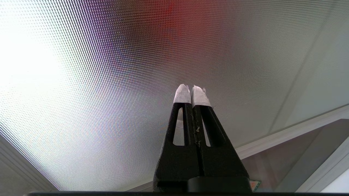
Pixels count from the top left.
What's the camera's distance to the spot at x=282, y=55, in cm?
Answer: 30.2 cm.
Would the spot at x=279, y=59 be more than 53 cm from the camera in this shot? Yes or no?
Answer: No.
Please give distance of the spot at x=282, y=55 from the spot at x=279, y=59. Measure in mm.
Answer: 8 mm.
